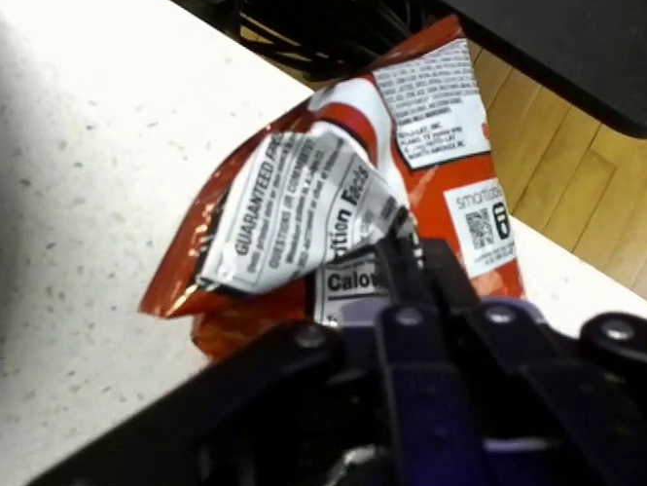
Q1. camera to the point at x=531, y=34 distance pls
[a] 50.7cm
[b] 15.9cm
[c] 28.4cm
[d] 8.9cm
A1. c

Q2. Determine the distance from the point at x=531, y=34 to the bag at x=290, y=208.
[a] 26.6cm
[b] 42.3cm
[c] 16.8cm
[d] 67.2cm
A2. c

Q3. Depth reading at the bag at x=290, y=208?
[a] 29.6cm
[b] 9.1cm
[c] 5.0cm
[d] 16.4cm
A3. d

Q4. If you measured straight from the point at x=524, y=263 to the point at x=199, y=417 with a ruler, what would you get?
[a] 23.6cm
[b] 16.1cm
A4. b

Q5. Which is nearest the camera out of the point at x=6, y=61 and the point at x=539, y=0?
[a] the point at x=6, y=61
[b] the point at x=539, y=0
A5. a

Q6. Report the depth value at the point at x=199, y=417.
[a] 2.2cm
[b] 3.6cm
[c] 6.0cm
[d] 9.9cm
A6. d

Q7. Which one is more in the foreground, the point at x=524, y=129 or the point at x=524, y=263?
[a] the point at x=524, y=129
[b] the point at x=524, y=263
A7. b

Q8. Between the point at x=6, y=61 and the point at x=539, y=0, what's the distance?
[a] 9.8cm
[b] 2.3cm
[c] 4.8cm
[d] 20.2cm
A8. d

